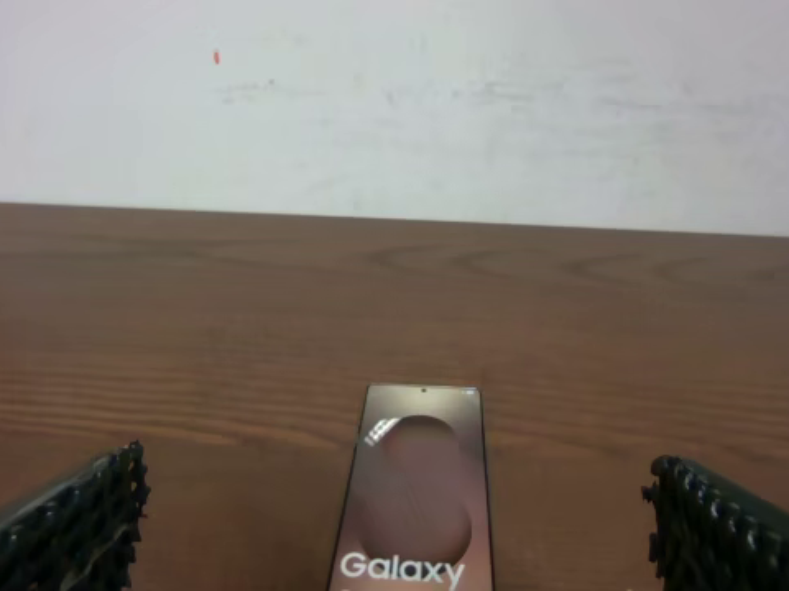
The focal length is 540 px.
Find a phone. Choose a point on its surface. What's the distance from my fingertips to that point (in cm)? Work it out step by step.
Where the fingertips would meet: pixel (404, 485), depth ≈ 9.5 cm
Phone: pixel (415, 516), depth ≈ 27.3 cm
Ahead = object depth − fingertip depth = 27.3 − 9.5 = 17.8 cm
Right of the fingertips ≈ 0.4 cm
Down from the fingertips ≈ 7.9 cm
Total distance = √(ahead² + right² + down²) = √(17.8² + 0.4² + 7.9²) = 19.5 cm
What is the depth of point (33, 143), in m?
0.57
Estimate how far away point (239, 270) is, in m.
0.50
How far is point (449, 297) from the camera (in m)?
0.47
